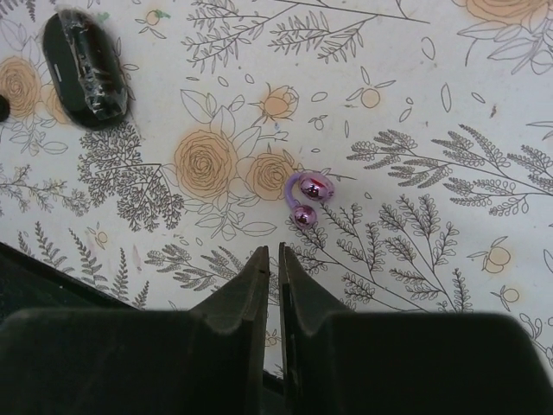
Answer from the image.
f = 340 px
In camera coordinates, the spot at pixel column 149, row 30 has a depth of 195mm.
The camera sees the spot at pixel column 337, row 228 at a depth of 183mm.
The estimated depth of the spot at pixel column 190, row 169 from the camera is 201mm.
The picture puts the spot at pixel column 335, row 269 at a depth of 186mm.
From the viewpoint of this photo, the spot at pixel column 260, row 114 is 185mm away.
